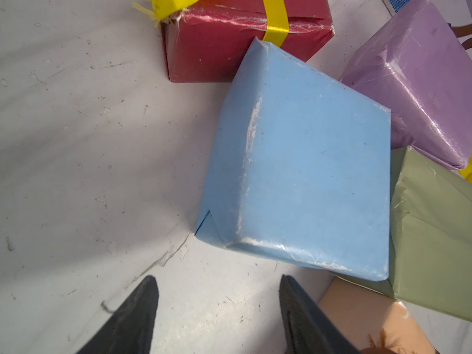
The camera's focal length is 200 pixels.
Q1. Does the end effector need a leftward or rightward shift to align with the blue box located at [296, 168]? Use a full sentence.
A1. Horizontally, the blue box located at [296, 168] is offset from the gripper to the right.

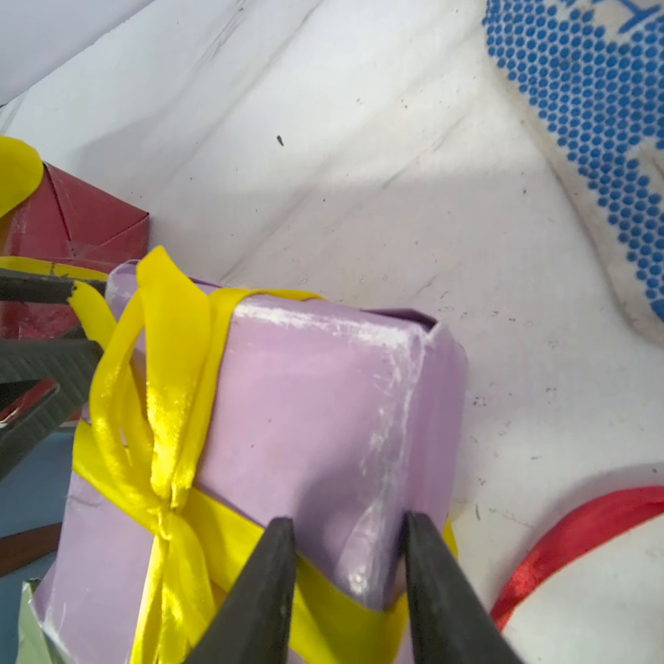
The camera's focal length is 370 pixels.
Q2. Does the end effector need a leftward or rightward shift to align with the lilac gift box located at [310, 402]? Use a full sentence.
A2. Horizontally, the lilac gift box located at [310, 402] is offset from the gripper to the left.

